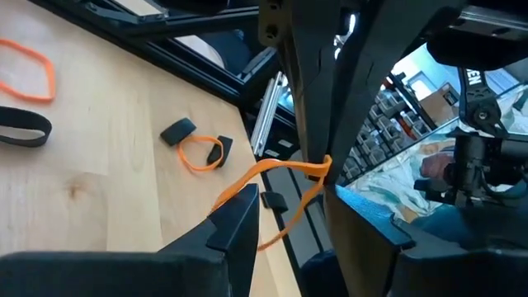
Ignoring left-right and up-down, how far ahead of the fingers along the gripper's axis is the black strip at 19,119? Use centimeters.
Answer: 9.3 centimeters
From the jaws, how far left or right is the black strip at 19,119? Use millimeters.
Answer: left: 192 millimeters
